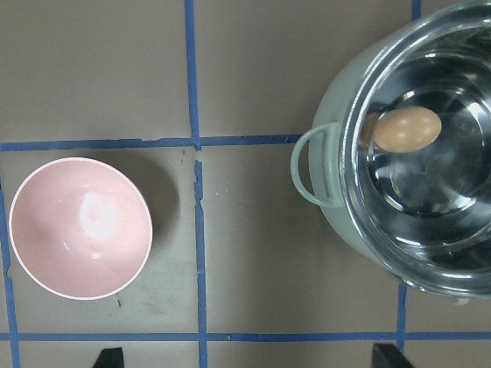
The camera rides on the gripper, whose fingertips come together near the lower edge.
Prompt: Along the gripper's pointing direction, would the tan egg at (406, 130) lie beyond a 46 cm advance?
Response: no

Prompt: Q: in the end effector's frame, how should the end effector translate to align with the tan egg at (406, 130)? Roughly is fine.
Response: right by 16 cm; up by 11 cm

